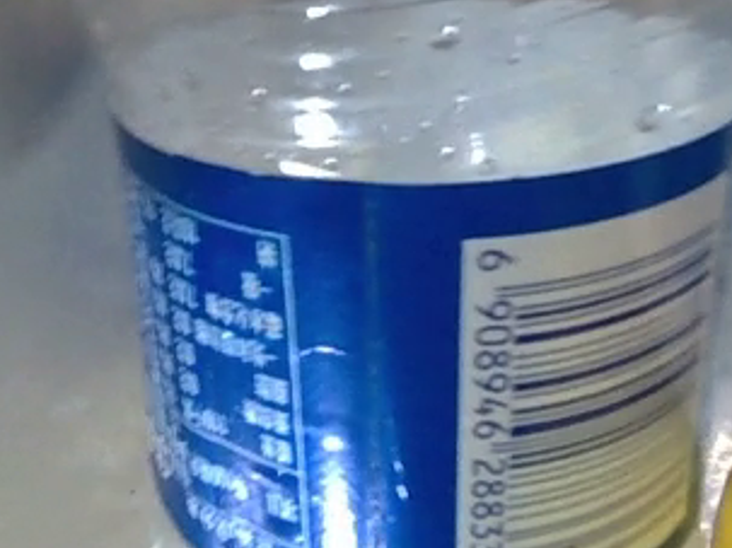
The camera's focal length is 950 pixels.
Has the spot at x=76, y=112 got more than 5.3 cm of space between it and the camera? yep
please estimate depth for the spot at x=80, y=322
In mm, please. 110 mm
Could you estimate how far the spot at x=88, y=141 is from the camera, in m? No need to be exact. 0.10 m
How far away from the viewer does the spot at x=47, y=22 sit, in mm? 94 mm
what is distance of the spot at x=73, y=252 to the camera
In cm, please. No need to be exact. 11 cm
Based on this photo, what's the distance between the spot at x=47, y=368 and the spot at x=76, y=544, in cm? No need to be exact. 3 cm
